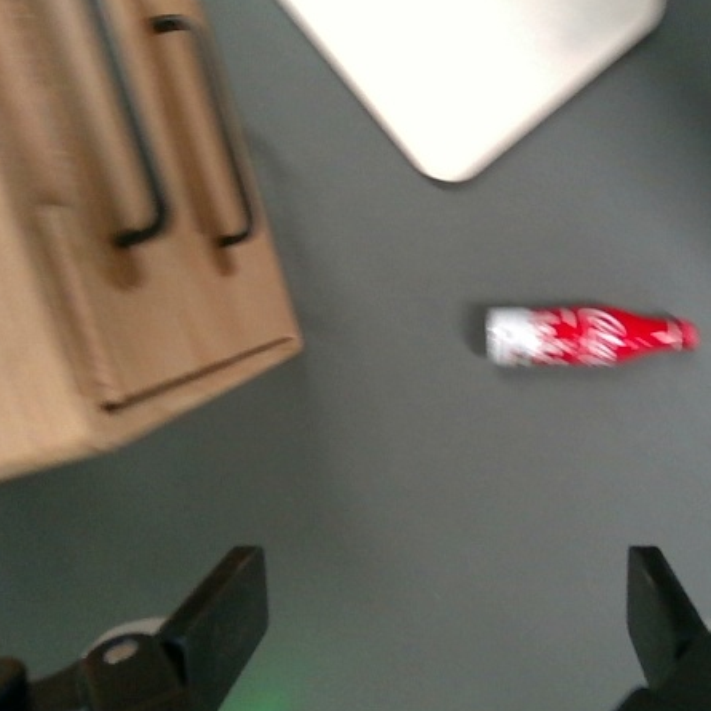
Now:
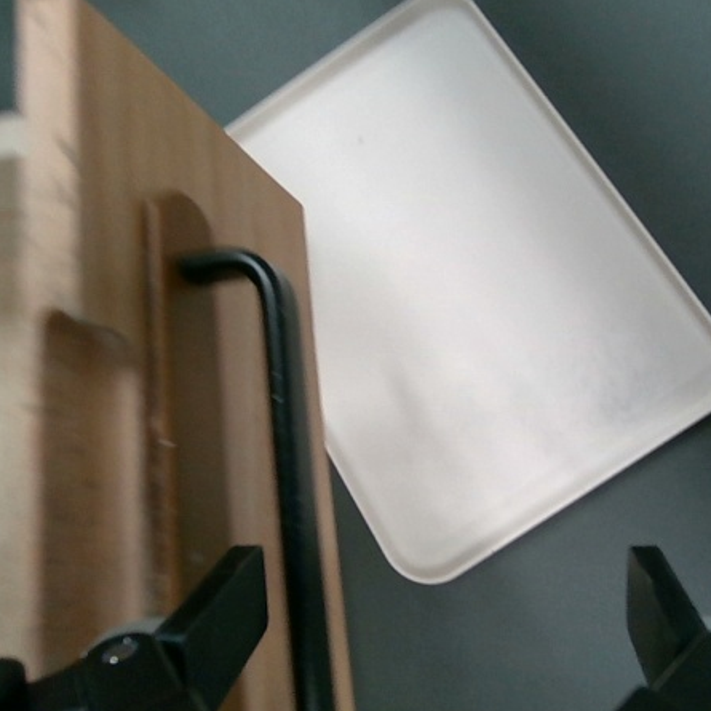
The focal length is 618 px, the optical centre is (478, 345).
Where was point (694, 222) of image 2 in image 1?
out of view
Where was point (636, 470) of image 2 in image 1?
[590, 89]
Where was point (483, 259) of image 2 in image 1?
out of view
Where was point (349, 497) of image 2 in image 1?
[378, 135]
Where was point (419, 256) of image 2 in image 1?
out of view
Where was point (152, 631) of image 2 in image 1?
on the gripper
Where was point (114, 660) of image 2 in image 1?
on the gripper
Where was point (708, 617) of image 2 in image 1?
on the gripper
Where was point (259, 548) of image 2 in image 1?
on the gripper
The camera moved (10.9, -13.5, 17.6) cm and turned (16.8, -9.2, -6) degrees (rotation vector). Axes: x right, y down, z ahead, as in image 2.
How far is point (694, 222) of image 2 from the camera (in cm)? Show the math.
Match in image 1: out of view, so can't triangulate
Depth by eye ≈ 43.2 cm
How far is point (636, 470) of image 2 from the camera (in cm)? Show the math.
Match in image 1: (590, 89)
Lens distortion: small
Corrected for the turn = (590, 89) rotated by (-16.8, 9.2, 6) degrees = (702, 294)
Shift in y = 294 - 470 = -176 px
Pixels from centre = 294 - 345 = -51 px
Depth = (focal length * move down - pixels from centre * move ahead) / shift = (618 * (-13.5) - (-51) * 17.6) / (-176) = (-8343 - (-897.6)) / (-176) = -7445.4 / (-176) = 42.3 cm
